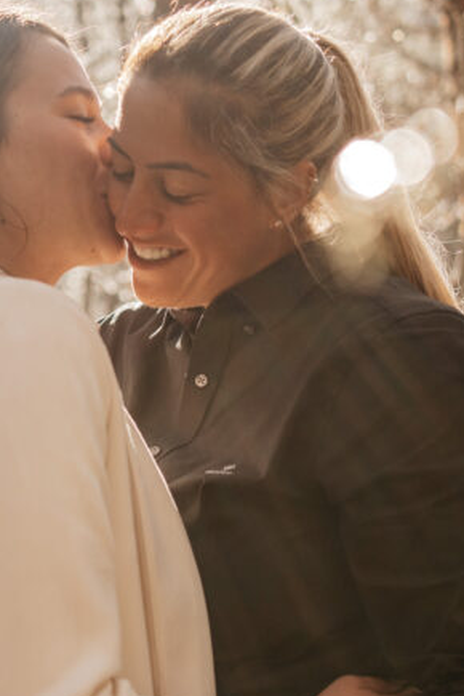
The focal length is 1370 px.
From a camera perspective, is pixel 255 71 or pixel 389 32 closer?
pixel 255 71

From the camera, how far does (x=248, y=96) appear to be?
2049mm

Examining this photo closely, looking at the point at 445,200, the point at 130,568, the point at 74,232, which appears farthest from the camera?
the point at 445,200

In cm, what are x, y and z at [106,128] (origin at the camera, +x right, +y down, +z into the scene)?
(-19, -34, 210)

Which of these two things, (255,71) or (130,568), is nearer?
(130,568)

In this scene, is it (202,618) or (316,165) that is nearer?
(202,618)

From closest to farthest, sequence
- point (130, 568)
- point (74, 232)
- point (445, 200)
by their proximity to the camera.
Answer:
point (130, 568) < point (74, 232) < point (445, 200)

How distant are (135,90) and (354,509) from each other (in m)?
0.76

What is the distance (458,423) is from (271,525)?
0.29 metres

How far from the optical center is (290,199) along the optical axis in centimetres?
209

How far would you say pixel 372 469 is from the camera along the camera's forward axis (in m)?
1.72

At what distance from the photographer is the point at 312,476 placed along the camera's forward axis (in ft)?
5.91

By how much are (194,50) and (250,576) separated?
79 cm

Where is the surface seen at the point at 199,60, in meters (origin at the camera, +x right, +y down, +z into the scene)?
(-0.05, -0.43, 2.05)

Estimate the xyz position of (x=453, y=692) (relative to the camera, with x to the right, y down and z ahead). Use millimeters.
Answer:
(262, 407, 1634)

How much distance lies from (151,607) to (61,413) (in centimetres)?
32

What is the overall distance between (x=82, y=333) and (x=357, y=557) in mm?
452

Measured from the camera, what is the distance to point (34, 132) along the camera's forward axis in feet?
6.25

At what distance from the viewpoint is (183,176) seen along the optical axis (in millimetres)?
2054

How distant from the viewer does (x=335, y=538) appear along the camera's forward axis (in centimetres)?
182

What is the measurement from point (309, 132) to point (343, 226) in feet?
0.51

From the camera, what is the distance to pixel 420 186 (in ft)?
22.0

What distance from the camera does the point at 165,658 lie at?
1.69 meters
